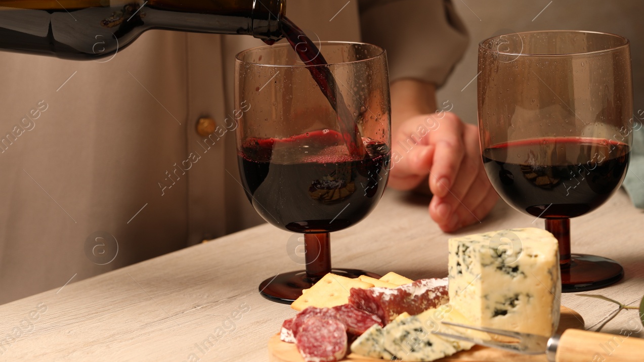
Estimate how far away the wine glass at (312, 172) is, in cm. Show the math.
Endpoints: (281, 44), (289, 303)
Actual span ≈ 14.7 cm
Span in the image = √((289 - 281)² + (303 - 44)²) = 259 px
Focal length ≈ 1860 px
Distance from the camera = focal length × actual span / span in the image = 1860 × 14.7 / 259 = 105.6 cm
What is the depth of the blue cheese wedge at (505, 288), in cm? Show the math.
Endpoints: (448, 281), (561, 282)
Actual span ≈ 5.9 cm
Span in the image = √((561 - 448)² + (282 - 281)²) = 113 px
Distance from the camera = focal length × actual span / span in the image = 1860 × 5.9 / 113 = 97.1 cm
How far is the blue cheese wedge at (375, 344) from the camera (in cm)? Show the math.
Endpoints: (350, 346), (395, 358)
Actual span ≈ 2.4 cm
Span in the image = √((395 - 350)² + (358 - 346)²) = 47 px
Distance from the camera = focal length × actual span / span in the image = 1860 × 2.4 / 47 = 95.0 cm
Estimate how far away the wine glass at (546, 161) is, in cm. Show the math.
Endpoints: (564, 30), (564, 292)
Actual span ≈ 15.0 cm
Span in the image = 292 - 30 = 262 px
Distance from the camera = focal length × actual span / span in the image = 1860 × 15.0 / 262 = 106.5 cm
